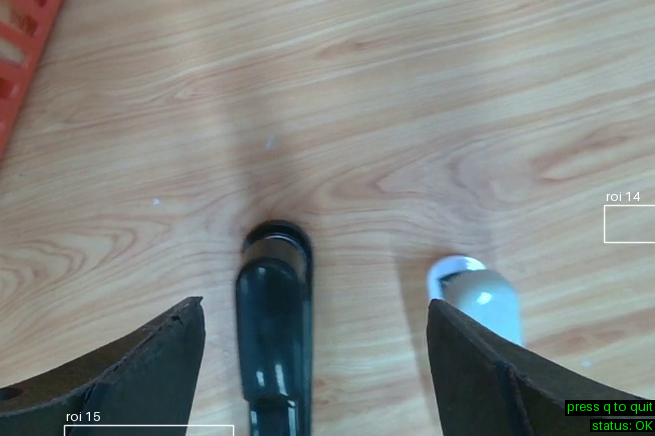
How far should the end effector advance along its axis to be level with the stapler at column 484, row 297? 2.6 cm
